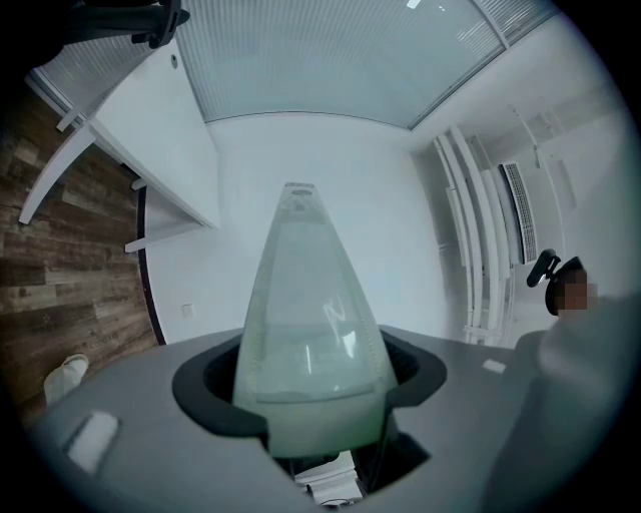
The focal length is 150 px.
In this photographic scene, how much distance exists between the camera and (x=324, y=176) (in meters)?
1.081

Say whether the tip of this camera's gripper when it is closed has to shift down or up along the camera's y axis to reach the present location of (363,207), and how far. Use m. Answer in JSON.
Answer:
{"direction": "up", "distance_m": 0.427}

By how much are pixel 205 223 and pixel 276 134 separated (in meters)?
0.795

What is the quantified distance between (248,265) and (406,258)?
1.270 metres

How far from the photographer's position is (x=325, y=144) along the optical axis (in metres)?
1.100

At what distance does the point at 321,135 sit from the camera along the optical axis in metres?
1.009

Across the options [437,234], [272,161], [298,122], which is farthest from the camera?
[437,234]

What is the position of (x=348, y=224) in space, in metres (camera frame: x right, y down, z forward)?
(0.213, -0.224, 1.109)

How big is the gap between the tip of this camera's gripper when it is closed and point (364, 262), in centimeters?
106.9

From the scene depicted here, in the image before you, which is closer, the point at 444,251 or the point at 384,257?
the point at 384,257

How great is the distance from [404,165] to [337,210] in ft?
3.259

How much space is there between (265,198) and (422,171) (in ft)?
5.551

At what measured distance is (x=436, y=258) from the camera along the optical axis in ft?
4.475

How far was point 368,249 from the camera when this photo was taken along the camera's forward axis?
1142 mm

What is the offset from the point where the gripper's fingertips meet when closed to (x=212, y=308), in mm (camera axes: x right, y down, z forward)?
(-702, 295, 725)

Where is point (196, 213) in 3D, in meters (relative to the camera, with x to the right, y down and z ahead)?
(-0.553, -0.184, 0.560)

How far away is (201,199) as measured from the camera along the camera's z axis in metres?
0.609

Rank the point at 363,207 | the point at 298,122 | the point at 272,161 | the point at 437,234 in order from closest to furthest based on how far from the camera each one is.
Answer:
the point at 298,122, the point at 272,161, the point at 363,207, the point at 437,234

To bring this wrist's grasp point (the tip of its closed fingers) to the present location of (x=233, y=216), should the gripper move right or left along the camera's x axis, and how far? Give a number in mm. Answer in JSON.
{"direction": "left", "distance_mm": 570}

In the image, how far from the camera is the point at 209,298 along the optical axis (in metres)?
0.835

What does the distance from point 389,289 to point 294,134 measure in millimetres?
1425

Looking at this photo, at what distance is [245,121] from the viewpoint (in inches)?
27.97

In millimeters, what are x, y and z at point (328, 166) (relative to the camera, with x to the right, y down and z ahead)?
(67, -695, 1095)

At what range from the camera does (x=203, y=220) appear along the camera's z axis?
25.34 inches

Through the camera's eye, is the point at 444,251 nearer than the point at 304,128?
No

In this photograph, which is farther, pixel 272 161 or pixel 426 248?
pixel 426 248

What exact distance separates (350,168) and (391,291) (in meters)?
1.079
